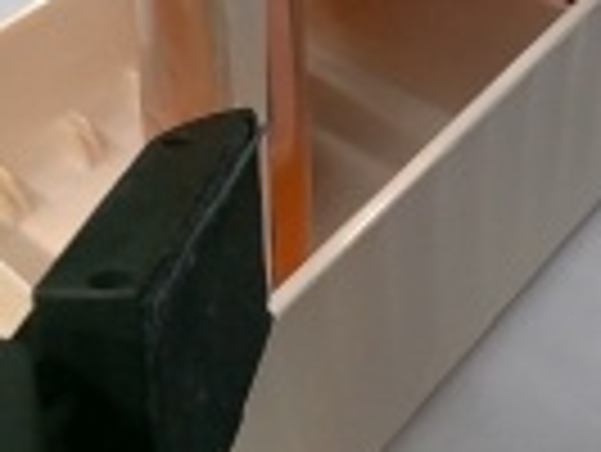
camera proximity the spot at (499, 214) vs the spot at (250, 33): the spot at (250, 33)
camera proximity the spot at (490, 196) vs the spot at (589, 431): the spot at (490, 196)
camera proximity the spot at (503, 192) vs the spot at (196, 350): the spot at (196, 350)
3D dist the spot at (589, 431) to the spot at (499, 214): 61 millimeters
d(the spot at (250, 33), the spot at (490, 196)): 71 millimeters
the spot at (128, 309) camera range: 71 millimeters
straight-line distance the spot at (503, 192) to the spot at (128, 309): 132 millimeters
